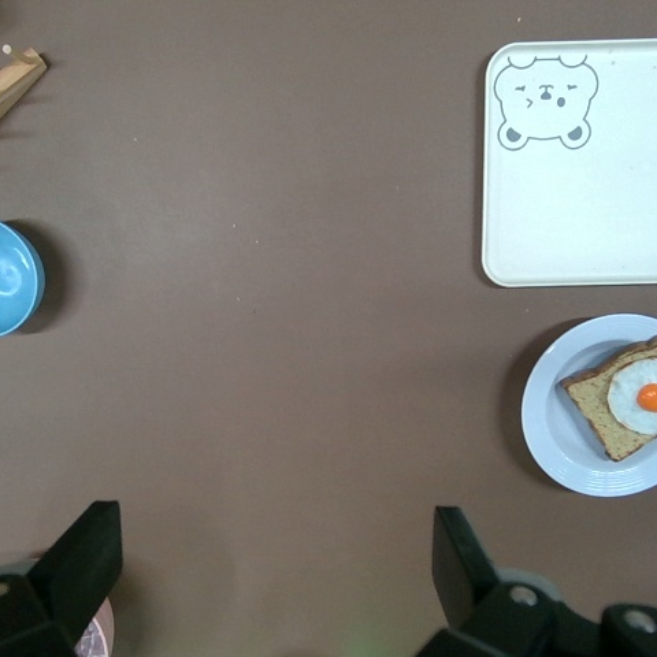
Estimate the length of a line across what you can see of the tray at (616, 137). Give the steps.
Physical span ≈ 26.8 cm
Opposite edges: (613, 41), (613, 284)
Span in the image = 284 - 41 = 243 px
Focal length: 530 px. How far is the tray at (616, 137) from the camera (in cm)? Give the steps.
Depth = focal length · physical span / span in the image = 530 · 26.8 / 243 = 58.5 cm
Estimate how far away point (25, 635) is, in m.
0.086
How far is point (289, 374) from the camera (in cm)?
64.5
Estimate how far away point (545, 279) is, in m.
0.620
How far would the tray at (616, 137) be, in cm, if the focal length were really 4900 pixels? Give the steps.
Depth = focal length · physical span / span in the image = 4900 · 26.8 / 243 = 540.4 cm
